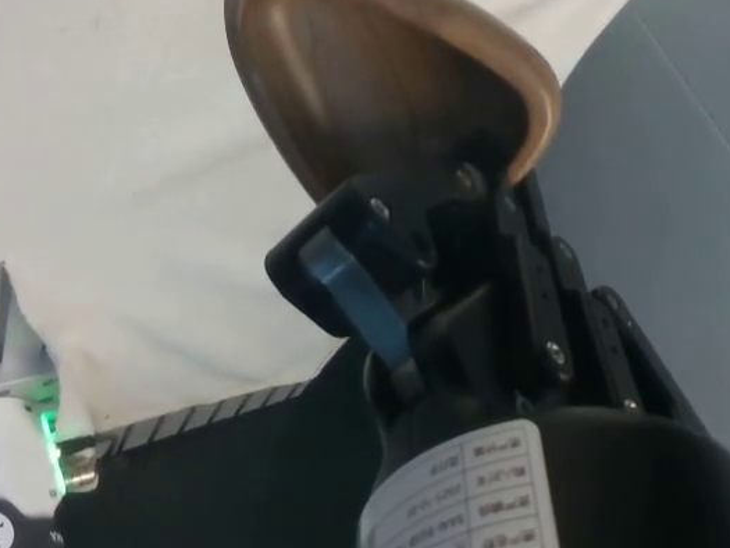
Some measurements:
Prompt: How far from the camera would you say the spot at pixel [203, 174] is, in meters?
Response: around 0.596 meters

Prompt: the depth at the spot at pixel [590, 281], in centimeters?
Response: around 142.4 centimeters

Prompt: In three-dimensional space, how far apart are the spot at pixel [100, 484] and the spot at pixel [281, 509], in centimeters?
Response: around 25.7 centimeters

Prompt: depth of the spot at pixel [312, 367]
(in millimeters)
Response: around 1121 millimeters

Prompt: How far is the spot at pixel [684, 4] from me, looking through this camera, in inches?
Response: around 46.6 inches

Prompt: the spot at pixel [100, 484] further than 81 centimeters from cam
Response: yes

